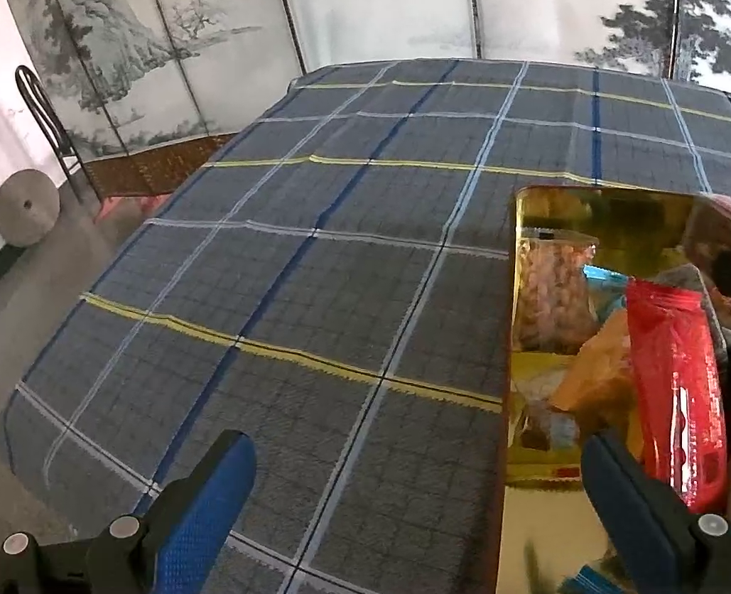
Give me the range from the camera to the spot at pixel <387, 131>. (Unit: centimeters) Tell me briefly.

Relative to the camera, the spot at pixel <387, 131> sits at a depth of 45.0 cm.

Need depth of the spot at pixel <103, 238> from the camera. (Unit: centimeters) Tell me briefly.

In camera coordinates, the spot at pixel <103, 238> has a depth of 188.0 cm.

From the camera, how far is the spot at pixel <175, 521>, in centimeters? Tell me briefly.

The estimated depth of the spot at pixel <175, 521> from the camera is 7.2 cm.

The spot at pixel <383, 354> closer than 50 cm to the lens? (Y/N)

Y

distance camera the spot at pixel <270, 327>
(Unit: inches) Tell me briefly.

The spot at pixel <270, 327> has a depth from the camera of 11.1 in.

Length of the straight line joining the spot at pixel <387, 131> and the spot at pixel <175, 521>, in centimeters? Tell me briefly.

distance from the spot at pixel <387, 131> to the spot at pixel <175, 521> is roughly 44.2 cm

